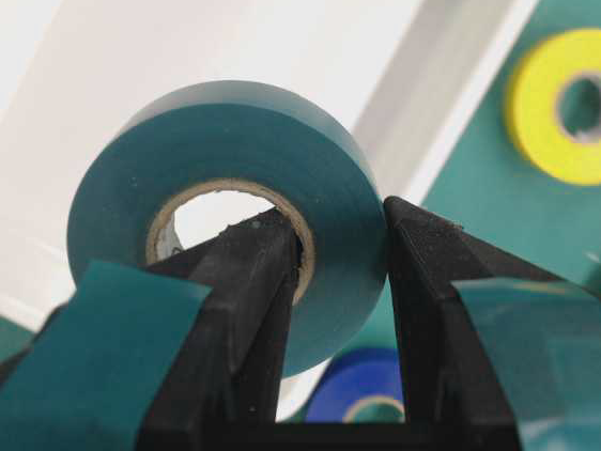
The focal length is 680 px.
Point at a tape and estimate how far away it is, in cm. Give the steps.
Position in the image: (600, 154)
Edge pixels: (584, 29), (584, 184)
Span in pixels = 184 - 29 = 155 px
Actual span ~ 7.6 cm
Distance from the camera = focal length * actual span / span in pixels = 680 * 7.6 / 155 = 33.3 cm
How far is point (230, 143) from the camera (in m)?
0.135
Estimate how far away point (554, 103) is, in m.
0.333
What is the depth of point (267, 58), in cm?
34.1
